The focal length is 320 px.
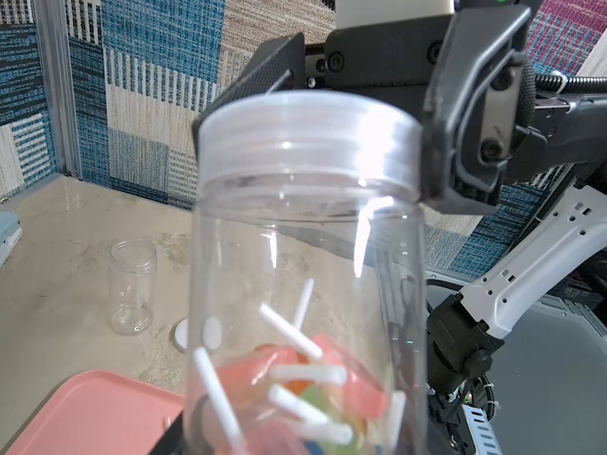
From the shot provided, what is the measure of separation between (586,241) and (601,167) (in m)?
0.08

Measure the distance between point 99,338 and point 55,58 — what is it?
50.0 cm

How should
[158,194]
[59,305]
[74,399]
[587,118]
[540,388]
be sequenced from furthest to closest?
[158,194] > [540,388] > [59,305] > [74,399] > [587,118]

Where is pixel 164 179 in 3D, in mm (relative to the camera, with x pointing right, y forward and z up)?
(-311, 720, 101)

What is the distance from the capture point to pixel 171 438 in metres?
0.08

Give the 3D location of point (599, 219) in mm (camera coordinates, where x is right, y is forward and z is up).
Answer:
(317, 342, 9)

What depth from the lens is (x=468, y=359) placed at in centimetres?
40.7

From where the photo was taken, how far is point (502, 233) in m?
0.71

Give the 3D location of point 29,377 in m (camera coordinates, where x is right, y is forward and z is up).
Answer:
(-0.311, 0.364, -0.160)

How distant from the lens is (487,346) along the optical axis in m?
0.40

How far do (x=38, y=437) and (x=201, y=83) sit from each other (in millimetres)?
544

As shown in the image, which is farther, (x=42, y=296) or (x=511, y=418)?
(x=511, y=418)

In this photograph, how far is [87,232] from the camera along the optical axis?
1.833 ft

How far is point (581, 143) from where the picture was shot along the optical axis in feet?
0.78

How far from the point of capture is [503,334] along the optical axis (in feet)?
1.31

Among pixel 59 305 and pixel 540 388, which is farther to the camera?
pixel 540 388

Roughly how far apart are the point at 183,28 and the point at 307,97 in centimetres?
62.7

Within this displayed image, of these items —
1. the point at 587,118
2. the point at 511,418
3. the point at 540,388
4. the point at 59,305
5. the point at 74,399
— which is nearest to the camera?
the point at 587,118

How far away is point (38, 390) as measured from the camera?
358 mm

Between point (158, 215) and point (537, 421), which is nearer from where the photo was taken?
point (537, 421)

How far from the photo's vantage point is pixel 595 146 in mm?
245

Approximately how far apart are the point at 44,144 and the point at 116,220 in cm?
22.1

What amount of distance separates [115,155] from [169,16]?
298 mm
